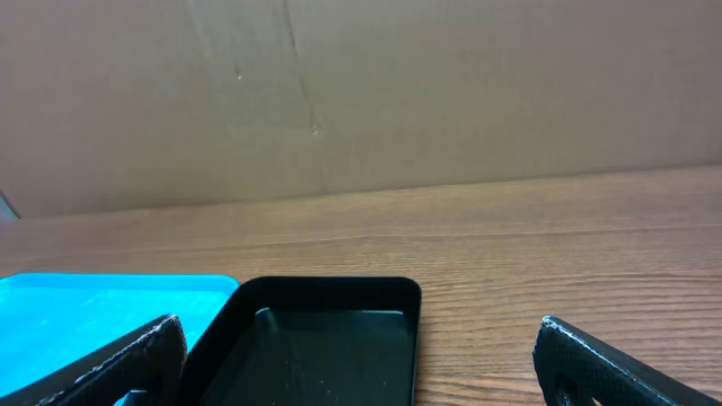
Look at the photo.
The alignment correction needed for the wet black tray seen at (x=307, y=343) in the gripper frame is 4.8 centimeters left and 19.2 centimeters down.
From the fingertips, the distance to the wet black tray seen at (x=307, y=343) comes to 27.0 centimeters.
